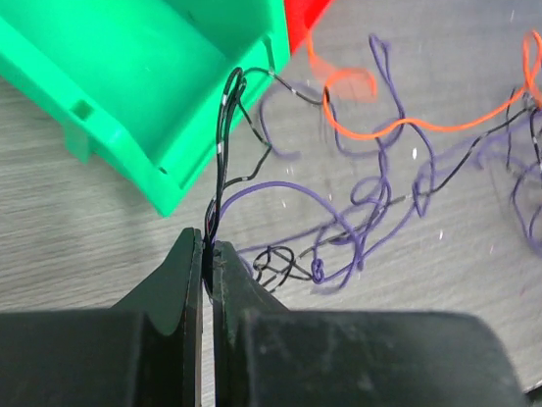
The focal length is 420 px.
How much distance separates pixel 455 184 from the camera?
33.6cm

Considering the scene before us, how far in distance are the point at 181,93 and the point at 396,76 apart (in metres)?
0.167

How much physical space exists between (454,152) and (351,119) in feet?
0.306

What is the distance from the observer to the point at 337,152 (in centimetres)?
29.4

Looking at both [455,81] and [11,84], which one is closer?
[11,84]

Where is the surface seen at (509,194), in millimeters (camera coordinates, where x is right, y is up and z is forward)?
(187, 7, 360)

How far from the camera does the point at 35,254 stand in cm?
20.5

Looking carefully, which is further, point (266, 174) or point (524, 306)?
point (524, 306)

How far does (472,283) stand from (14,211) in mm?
312

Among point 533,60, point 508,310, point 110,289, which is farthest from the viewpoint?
point 533,60

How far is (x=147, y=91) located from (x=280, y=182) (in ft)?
0.325

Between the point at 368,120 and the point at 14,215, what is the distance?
23.5 centimetres

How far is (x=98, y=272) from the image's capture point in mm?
218

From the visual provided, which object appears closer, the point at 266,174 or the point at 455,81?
the point at 266,174

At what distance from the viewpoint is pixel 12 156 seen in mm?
206

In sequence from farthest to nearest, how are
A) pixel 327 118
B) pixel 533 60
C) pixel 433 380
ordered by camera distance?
pixel 533 60, pixel 327 118, pixel 433 380

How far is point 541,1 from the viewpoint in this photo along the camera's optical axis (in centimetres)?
41.0

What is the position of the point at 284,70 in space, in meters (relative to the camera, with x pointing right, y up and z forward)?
(0.008, 0.089, 0.284)

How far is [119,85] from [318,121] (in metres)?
0.132

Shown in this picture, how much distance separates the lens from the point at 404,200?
31.3 cm

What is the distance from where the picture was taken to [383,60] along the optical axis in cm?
32.2

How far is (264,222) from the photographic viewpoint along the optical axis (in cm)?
26.4

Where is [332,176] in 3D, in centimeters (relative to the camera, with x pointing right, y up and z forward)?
(4.0, 1.8, 29.0)
